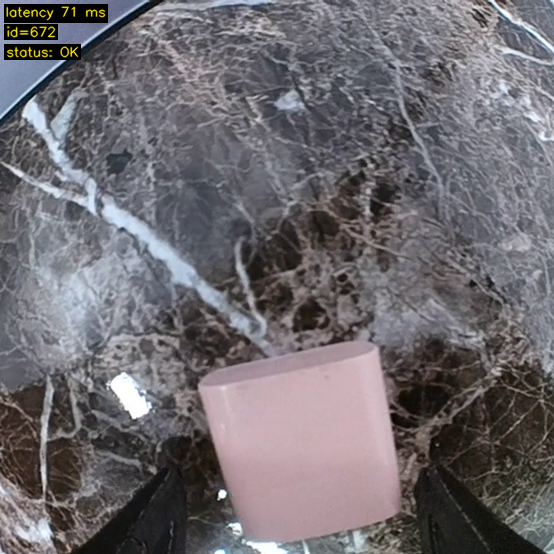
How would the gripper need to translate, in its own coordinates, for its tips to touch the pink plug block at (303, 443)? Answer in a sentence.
0.1 centimetres to the left, 2.2 centimetres up and 0.4 centimetres back to get there.
